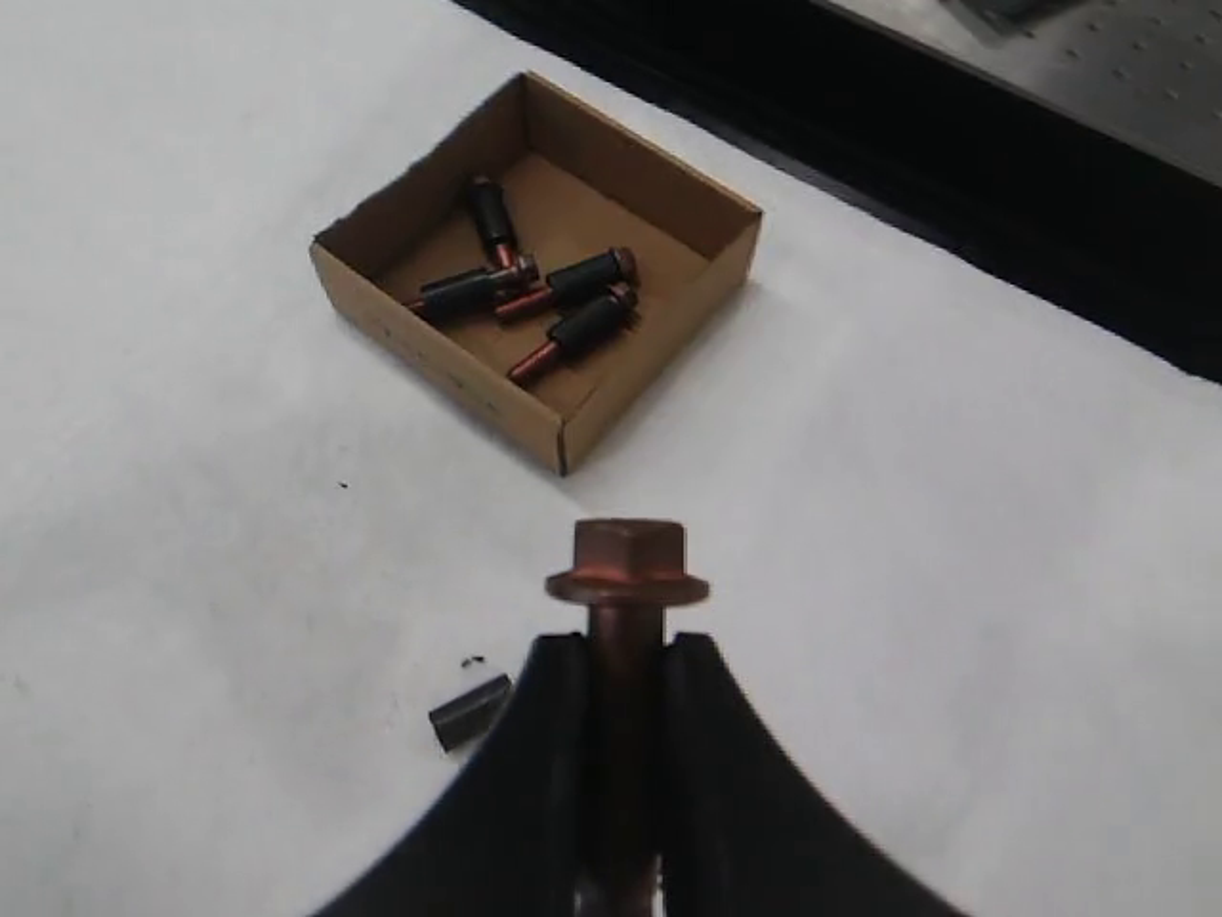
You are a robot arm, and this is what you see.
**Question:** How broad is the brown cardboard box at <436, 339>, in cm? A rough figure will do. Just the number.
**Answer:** 16

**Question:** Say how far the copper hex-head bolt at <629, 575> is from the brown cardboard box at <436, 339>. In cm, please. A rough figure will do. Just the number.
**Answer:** 31

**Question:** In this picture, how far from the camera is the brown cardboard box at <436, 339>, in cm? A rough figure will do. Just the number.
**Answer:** 40

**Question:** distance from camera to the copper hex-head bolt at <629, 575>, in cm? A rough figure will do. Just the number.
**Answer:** 11

